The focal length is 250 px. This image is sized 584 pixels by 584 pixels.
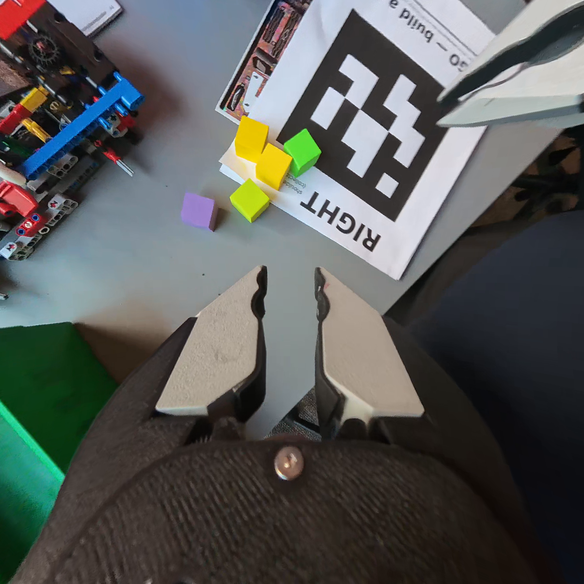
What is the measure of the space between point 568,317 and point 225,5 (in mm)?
388

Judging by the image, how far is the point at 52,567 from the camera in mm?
40

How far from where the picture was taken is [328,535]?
0.135ft

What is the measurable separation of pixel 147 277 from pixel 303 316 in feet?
0.526

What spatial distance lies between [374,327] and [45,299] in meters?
0.293

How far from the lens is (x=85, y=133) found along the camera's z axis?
18.4 centimetres

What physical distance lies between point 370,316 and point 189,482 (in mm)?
75

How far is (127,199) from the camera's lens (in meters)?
0.231

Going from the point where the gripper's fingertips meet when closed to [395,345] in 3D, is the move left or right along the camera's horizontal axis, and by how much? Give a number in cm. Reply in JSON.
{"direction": "right", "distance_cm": 3.5}

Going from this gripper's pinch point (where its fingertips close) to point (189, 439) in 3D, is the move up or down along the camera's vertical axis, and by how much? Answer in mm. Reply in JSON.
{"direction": "down", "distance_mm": 50}

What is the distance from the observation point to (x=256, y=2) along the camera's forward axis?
233 mm

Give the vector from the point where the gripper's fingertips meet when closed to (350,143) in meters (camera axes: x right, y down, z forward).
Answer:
(0.062, -0.140, 0.103)

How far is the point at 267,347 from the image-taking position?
0.261m

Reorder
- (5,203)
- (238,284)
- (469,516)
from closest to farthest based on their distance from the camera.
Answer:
(469,516)
(238,284)
(5,203)

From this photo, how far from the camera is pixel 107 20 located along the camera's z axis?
0.215 meters

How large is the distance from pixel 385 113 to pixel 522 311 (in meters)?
0.229

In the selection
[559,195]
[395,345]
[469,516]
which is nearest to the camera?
[469,516]

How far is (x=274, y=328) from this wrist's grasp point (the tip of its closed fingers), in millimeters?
122

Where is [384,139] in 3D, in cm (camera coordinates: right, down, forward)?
(9.8, -16.2, 26.0)

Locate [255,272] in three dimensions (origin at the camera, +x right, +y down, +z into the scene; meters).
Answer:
(-0.018, -0.010, 0.123)

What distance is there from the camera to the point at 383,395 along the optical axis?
0.067m

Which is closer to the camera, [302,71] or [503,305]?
[503,305]

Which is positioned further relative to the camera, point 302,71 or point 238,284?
point 302,71

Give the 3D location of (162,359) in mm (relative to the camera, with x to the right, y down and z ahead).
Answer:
(-41, 21, 77)

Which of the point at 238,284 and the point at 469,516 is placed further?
the point at 238,284

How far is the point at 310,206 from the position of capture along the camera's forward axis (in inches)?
10.04

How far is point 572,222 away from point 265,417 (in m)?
0.347
